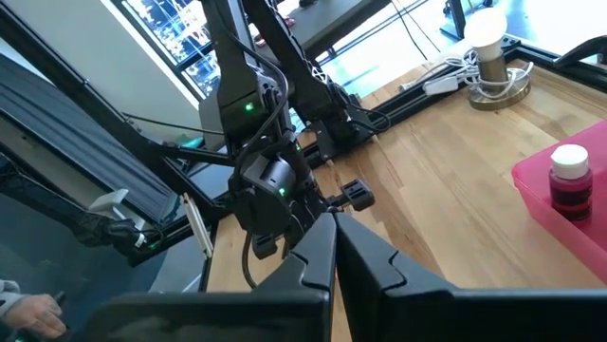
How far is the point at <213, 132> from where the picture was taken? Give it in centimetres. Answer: 94.2 cm
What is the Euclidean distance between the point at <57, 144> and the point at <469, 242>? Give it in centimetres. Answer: 273.7 cm
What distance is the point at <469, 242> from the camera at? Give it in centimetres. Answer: 38.6 cm
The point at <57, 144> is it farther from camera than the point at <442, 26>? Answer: no
